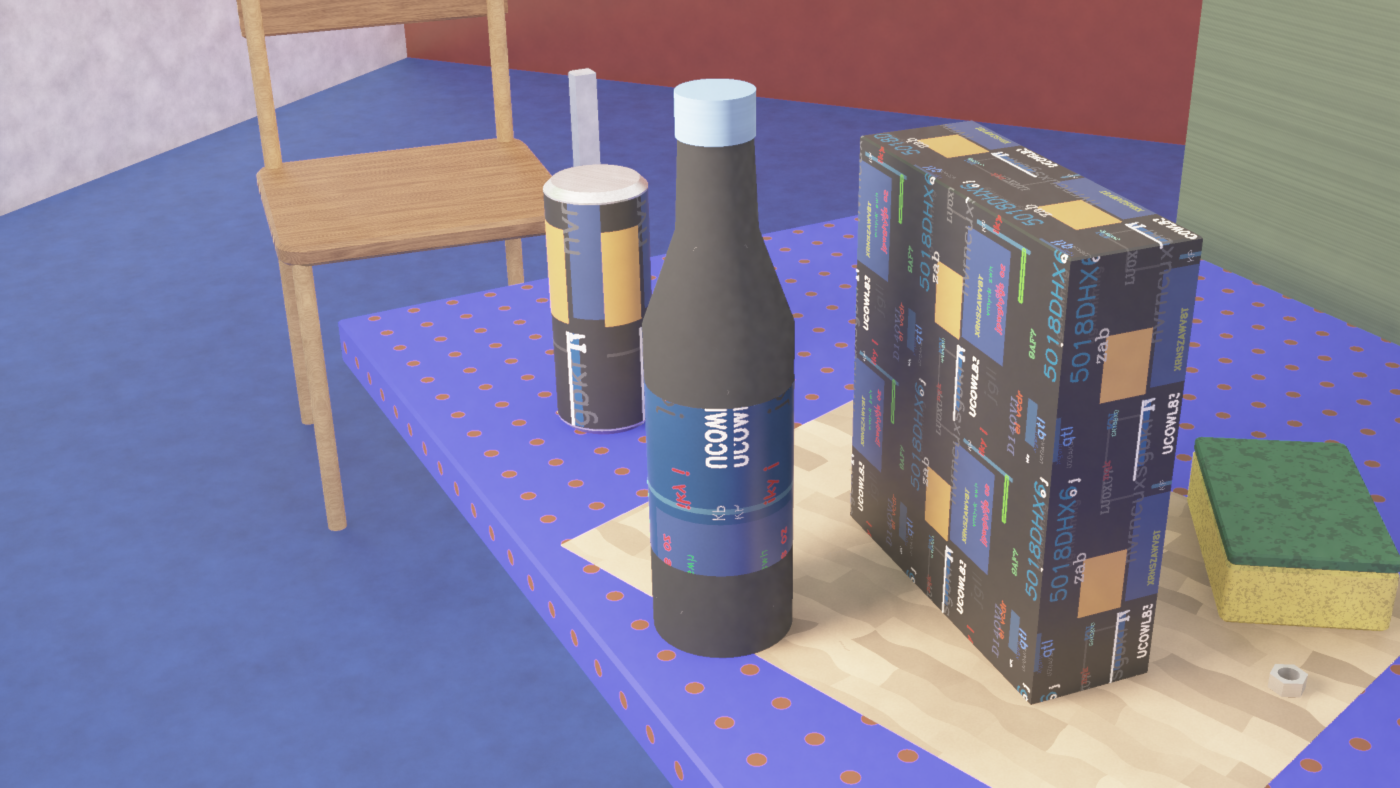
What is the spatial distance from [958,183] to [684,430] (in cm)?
14.3

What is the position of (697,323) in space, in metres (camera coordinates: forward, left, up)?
(0.593, 0.001, 0.026)

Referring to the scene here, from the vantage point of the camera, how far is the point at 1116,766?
1.928 feet

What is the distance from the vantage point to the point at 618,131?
4.276m

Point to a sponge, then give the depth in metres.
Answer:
[1291,535], 0.665 metres

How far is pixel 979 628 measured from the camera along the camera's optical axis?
649 mm

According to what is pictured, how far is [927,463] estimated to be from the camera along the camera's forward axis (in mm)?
667

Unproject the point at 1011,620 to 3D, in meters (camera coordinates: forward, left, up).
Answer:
(0.623, -0.123, -0.089)

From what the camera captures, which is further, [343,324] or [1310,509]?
[343,324]

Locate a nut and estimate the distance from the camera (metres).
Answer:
[1287, 680], 0.622 metres

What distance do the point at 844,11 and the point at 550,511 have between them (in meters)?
3.769

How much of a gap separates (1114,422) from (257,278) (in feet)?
9.831

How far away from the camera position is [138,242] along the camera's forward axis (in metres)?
3.568

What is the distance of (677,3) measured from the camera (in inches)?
179.28

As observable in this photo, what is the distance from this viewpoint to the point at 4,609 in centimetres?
223.3

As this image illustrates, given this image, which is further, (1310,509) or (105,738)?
(105,738)

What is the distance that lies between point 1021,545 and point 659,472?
0.144 m

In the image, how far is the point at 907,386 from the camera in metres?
0.672

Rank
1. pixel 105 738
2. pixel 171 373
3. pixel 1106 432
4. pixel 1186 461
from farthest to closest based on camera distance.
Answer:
pixel 171 373 → pixel 105 738 → pixel 1186 461 → pixel 1106 432
